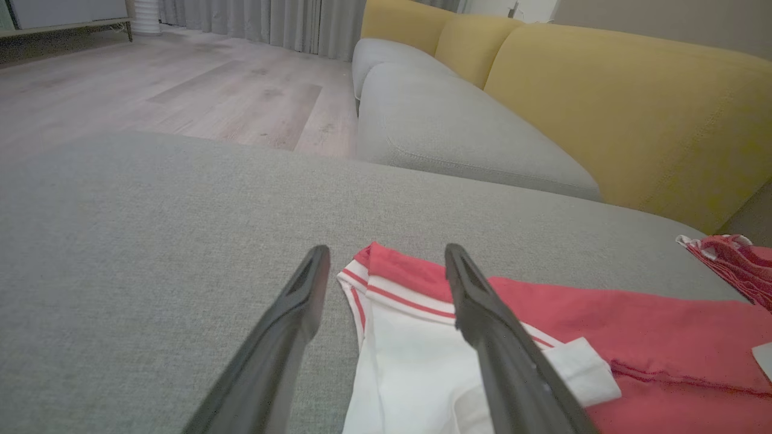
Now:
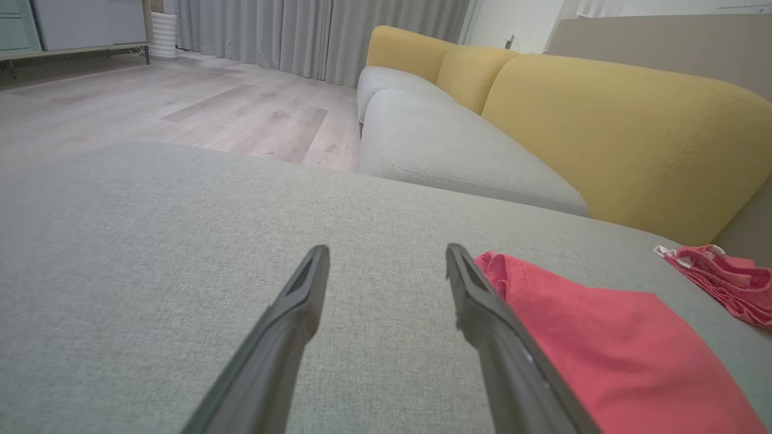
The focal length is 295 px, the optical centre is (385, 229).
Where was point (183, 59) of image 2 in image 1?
[168, 35]
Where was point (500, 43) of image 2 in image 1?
[503, 12]
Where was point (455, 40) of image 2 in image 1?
[454, 8]
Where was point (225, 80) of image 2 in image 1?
[213, 56]
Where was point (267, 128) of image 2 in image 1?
[259, 108]
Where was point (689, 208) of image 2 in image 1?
[705, 191]
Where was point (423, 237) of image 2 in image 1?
[437, 238]
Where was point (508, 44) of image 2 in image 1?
[511, 13]
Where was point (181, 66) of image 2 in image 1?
[165, 42]
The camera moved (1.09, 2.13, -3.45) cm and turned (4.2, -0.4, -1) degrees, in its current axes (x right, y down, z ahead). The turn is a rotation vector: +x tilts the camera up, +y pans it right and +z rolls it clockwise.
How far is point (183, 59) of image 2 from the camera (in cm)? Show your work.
Same point in image 1: (168, 35)
Lens distortion: too large to triangulate
Depth ≈ 265.8 cm
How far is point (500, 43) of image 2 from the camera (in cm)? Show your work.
Same point in image 1: (503, 12)
Lens distortion: small
Corrected for the turn = (503, 12) rotated by (-4.2, 0.4, 1) degrees = (503, 45)
Shift in x = 503 − 500 = 3 px, too small to triangulate
Depth ≈ 216.4 cm
